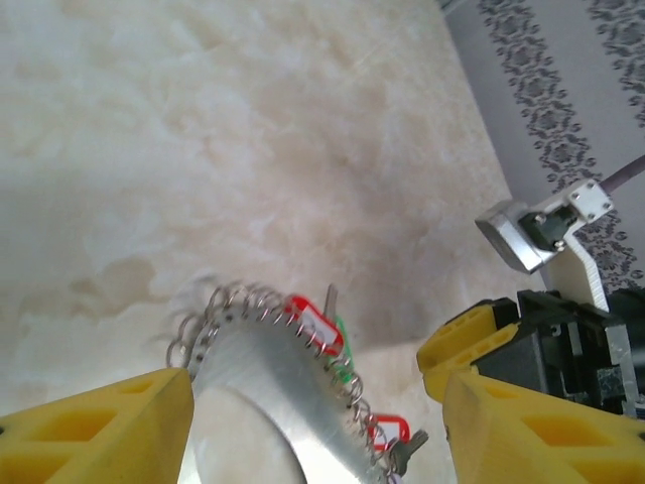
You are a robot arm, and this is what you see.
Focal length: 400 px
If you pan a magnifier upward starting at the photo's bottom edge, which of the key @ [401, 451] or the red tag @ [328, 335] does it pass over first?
the key
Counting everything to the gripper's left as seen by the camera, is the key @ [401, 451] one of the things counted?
no
